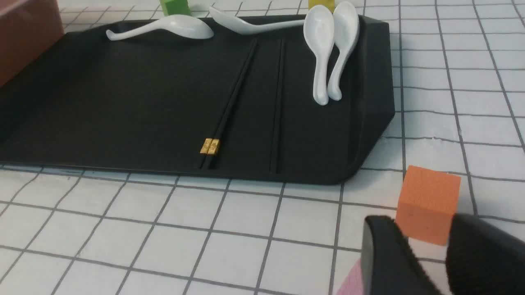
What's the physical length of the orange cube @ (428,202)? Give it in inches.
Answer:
Looks like 1.9 in.
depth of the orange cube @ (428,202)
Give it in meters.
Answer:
Somewhere near 0.230 m.
